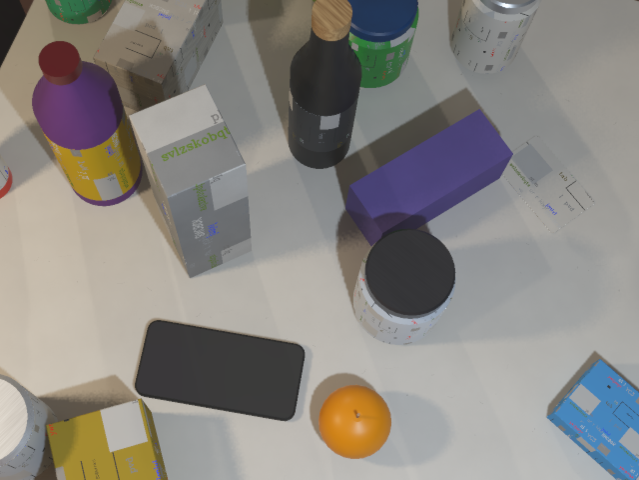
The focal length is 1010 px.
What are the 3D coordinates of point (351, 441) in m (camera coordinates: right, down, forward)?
(0.027, 0.165, 0.827)

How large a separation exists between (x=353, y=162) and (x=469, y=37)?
6.26 inches

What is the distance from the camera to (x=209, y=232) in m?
0.83

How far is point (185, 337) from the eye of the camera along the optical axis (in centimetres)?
89.3

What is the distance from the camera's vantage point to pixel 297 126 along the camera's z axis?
892mm

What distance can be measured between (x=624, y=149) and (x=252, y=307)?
0.39 meters

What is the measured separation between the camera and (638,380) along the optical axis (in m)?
0.91

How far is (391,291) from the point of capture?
2.681 ft

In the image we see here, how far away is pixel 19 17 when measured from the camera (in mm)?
1544

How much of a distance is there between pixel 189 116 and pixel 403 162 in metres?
0.23

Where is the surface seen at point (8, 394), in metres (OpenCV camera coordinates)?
(-0.237, 0.118, 0.769)

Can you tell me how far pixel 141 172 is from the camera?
37.11 inches

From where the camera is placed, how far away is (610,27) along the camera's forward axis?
102.1 cm

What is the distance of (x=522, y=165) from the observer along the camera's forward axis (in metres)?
0.97

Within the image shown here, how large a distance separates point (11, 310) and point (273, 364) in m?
0.24

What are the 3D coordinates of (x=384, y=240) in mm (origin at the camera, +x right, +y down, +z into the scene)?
(54, 0, 831)
